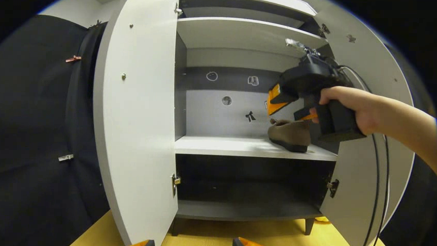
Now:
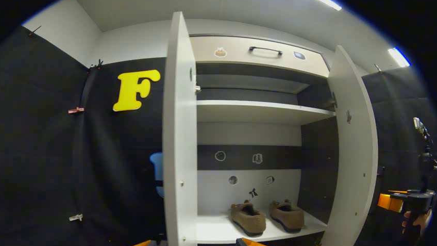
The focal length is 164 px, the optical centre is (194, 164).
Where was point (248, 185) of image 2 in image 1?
[243, 107]
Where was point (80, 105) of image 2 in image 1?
[77, 54]
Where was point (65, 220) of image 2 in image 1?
[54, 160]
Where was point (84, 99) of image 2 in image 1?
[82, 50]
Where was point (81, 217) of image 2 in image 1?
[71, 157]
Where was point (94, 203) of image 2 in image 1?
[84, 142]
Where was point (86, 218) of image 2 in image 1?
[77, 159]
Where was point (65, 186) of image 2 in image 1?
[57, 126]
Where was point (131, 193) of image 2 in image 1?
hidden
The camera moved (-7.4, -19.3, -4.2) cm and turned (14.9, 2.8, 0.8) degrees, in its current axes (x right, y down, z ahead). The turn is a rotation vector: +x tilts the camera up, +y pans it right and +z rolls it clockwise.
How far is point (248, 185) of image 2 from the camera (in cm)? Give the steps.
Match in image 1: (243, 107)
Lens distortion: too large to triangulate
Estimated depth ≈ 68.4 cm
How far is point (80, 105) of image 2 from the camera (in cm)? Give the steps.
Match in image 1: (77, 54)
Lens distortion: too large to triangulate
Estimated depth ≈ 82.3 cm
